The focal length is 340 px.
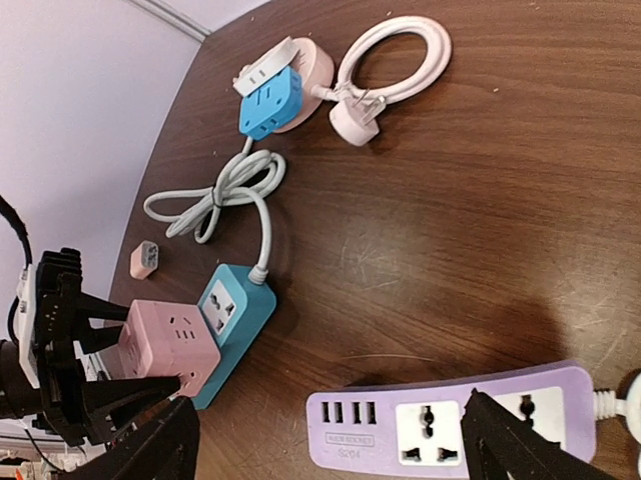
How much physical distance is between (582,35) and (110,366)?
76.8 centimetres

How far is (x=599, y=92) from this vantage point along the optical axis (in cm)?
14.8

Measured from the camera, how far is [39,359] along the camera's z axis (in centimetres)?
15.7

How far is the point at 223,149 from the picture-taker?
0.399 meters

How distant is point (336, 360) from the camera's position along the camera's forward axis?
22.4cm

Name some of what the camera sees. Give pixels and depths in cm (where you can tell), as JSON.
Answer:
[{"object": "teal strip", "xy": [241, 315], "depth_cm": 24.4}, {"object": "pink cube plug", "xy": [161, 345], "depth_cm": 21.2}, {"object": "purple socket strip", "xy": [451, 431], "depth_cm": 13.6}, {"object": "white looped cable", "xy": [391, 60]}, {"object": "blue adapter", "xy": [271, 95], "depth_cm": 27.6}]

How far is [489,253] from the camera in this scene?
178 mm

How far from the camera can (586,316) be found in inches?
5.30

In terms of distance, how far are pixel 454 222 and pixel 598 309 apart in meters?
0.100

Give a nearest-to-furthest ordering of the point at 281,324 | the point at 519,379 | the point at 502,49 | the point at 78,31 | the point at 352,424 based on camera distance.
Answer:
the point at 519,379
the point at 352,424
the point at 502,49
the point at 281,324
the point at 78,31

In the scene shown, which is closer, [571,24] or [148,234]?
[571,24]

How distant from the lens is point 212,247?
35.5 cm

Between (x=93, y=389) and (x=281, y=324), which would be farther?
(x=281, y=324)

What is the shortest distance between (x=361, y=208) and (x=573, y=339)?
165 mm

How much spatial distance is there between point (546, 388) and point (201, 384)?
23.9 cm

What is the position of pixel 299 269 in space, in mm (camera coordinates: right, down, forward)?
(-20, 25, 266)

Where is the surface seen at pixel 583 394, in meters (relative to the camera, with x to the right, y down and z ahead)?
(0.109, 0.066, 0.104)

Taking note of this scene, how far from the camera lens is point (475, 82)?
0.679ft
